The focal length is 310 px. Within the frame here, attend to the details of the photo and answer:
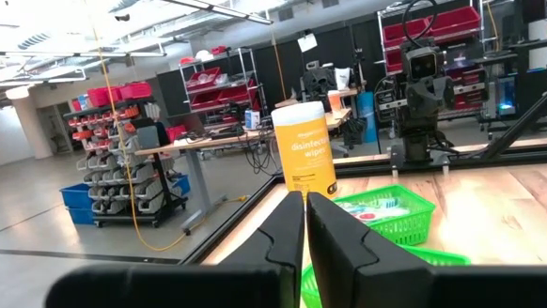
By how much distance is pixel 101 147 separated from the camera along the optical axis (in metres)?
2.981

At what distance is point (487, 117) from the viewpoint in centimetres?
352.2

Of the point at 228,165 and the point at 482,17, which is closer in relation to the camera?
the point at 482,17

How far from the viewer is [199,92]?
17.226ft

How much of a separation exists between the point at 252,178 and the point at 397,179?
10.461 feet

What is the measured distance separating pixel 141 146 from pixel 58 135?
392.1cm

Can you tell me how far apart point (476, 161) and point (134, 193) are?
288.8 cm

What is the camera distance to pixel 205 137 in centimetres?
255.3

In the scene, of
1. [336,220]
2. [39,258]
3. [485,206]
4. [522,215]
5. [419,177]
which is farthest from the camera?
[39,258]

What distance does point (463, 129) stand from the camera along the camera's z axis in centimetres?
384.4

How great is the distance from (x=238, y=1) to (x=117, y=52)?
2.334 meters

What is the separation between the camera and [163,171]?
305.6 centimetres

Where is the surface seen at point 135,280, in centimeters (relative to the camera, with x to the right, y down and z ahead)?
(-1.6, 1.5, 3.5)

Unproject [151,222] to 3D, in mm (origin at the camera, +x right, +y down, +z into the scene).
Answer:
(-1192, 668, 2987)

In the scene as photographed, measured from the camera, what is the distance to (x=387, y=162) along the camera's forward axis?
77.2 centimetres

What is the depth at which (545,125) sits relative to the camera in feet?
10.116

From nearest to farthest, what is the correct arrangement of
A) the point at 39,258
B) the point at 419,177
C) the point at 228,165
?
the point at 419,177, the point at 39,258, the point at 228,165

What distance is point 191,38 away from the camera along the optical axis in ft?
17.674

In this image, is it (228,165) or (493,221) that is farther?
(228,165)

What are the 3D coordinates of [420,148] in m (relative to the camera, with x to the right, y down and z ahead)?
(0.336, -0.012, 0.688)

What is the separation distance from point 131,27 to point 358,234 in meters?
5.919

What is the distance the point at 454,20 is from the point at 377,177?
150.73 inches

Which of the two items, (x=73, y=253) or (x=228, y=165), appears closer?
(x=73, y=253)
